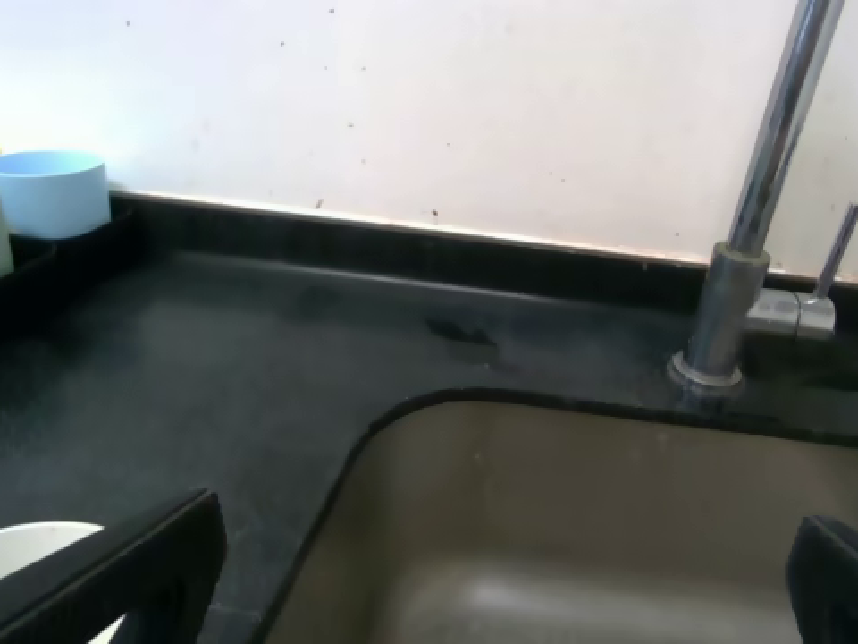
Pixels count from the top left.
The sideways correction needed to align the end effector with the faucet is 15 centimeters right.
The range from the camera to the faucet is 39 centimeters.
